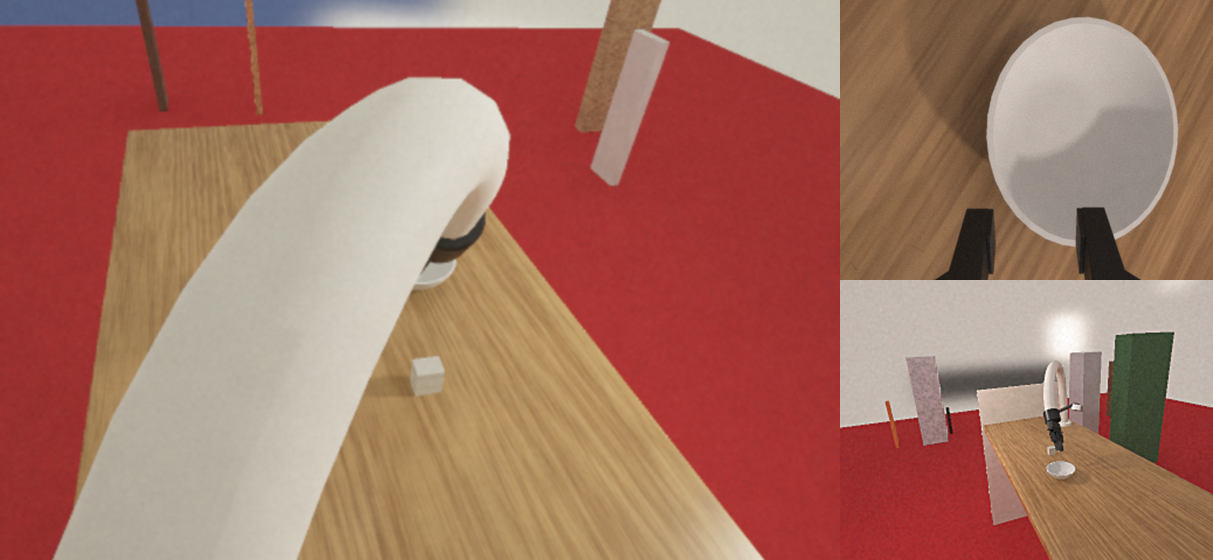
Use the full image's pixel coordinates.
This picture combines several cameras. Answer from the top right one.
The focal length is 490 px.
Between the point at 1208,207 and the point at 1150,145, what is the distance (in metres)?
0.082

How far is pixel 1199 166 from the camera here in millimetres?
315

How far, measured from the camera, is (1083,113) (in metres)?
0.267

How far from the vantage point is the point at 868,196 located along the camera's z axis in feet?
0.718

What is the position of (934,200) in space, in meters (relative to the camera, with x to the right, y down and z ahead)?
(-0.045, 0.029, 0.233)

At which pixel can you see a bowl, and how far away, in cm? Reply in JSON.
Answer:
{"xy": [1082, 128], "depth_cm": 26.7}

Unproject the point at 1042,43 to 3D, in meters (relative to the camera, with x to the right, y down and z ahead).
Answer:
(0.007, -0.046, 0.232)

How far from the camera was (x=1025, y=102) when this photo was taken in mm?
250

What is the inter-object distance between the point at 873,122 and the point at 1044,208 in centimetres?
9.3

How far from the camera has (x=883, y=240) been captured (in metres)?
0.223

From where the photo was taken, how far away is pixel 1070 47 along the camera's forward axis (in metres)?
0.249

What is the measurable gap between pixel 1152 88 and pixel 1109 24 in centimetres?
4.6

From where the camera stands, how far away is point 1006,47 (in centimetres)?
24.9

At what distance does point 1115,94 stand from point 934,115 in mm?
101

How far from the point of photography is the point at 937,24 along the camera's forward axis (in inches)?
9.13
